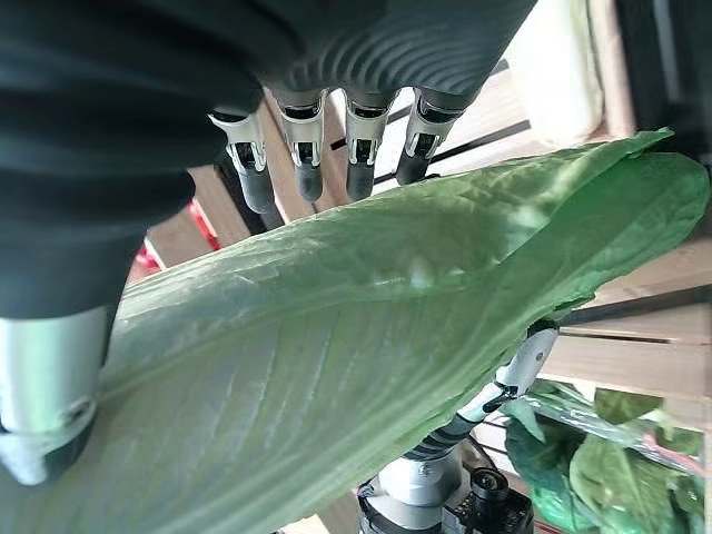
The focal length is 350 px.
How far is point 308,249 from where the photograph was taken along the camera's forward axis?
10.1 centimetres

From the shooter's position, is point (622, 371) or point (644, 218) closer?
point (644, 218)

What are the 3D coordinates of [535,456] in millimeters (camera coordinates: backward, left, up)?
(-519, -286, -253)

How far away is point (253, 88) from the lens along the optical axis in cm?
6.2

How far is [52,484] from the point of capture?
7.0 centimetres

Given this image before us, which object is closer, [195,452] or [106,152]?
[106,152]

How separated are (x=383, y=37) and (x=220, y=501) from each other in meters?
0.097

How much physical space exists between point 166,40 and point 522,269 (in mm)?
130

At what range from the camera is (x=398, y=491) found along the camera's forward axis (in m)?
0.365

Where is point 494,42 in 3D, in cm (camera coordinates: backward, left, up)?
(-7.4, -3.2, 5.0)

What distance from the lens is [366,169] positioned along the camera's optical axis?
172 mm

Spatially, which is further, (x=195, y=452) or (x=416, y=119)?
(x=416, y=119)

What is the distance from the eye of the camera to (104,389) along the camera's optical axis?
2.97 inches

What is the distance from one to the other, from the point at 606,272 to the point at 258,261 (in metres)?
0.160

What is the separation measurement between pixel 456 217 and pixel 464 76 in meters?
0.045

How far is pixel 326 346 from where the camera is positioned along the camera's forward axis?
0.090m

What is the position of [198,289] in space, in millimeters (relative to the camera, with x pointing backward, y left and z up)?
(-90, 36, -2)

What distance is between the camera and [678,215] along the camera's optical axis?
0.186m

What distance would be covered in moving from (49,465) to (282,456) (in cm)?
4.3

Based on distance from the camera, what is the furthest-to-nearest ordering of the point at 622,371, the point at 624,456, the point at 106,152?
the point at 624,456
the point at 622,371
the point at 106,152

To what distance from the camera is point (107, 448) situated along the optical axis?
0.234 feet

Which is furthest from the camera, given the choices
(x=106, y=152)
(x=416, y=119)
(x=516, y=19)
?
(x=416, y=119)

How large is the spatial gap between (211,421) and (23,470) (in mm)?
32
